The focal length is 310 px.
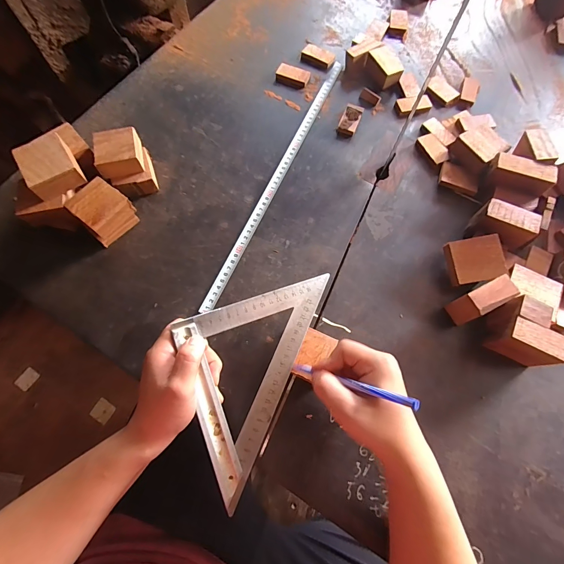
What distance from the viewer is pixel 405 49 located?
1.882ft

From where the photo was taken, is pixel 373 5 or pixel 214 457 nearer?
pixel 214 457

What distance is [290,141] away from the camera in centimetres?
49.4

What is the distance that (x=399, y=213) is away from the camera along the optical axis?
1.498 feet

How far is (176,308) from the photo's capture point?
39.8 centimetres

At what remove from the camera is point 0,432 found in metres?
1.115

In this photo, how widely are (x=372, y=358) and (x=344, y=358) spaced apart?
0.027 metres

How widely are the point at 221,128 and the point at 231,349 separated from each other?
1.156 feet

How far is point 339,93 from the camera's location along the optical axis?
536 millimetres

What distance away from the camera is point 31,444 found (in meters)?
1.123

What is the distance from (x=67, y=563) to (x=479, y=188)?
26.17 inches

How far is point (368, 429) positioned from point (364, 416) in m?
0.012

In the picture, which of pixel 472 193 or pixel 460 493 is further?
pixel 472 193

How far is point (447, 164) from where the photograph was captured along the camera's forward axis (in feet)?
1.558

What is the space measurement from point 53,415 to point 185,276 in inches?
45.39

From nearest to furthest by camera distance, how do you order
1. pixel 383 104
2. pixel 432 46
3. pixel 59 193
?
pixel 59 193 < pixel 383 104 < pixel 432 46

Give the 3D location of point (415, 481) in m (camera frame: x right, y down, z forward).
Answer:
(0.112, 0.167, 0.262)

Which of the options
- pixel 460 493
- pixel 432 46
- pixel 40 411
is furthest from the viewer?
pixel 40 411

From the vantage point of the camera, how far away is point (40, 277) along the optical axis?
1.358ft

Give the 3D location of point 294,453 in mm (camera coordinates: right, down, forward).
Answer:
(14, 189, 346)

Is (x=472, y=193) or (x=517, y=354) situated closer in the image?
(x=517, y=354)

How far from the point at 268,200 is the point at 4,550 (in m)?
0.459

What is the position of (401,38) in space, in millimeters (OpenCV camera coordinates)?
(222, -455, 585)
